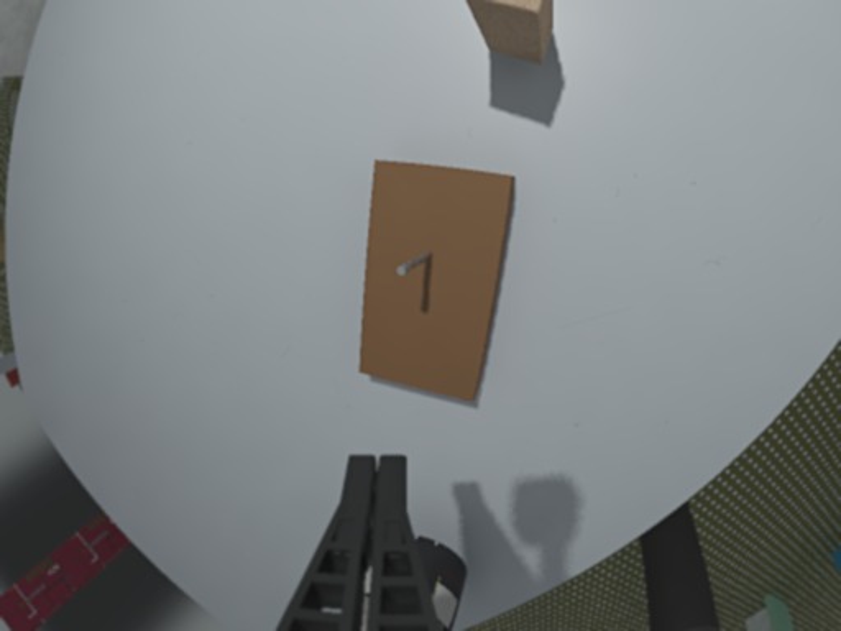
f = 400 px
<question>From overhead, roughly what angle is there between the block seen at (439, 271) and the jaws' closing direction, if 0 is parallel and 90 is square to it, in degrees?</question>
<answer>83°</answer>
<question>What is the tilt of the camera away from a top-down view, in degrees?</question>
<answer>25°</answer>
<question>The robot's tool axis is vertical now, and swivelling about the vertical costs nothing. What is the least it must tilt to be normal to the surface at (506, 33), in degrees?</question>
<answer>90°</answer>
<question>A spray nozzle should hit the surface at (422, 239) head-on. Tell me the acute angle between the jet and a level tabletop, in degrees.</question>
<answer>90°</answer>
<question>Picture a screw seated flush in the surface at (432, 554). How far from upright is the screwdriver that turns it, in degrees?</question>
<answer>88°</answer>
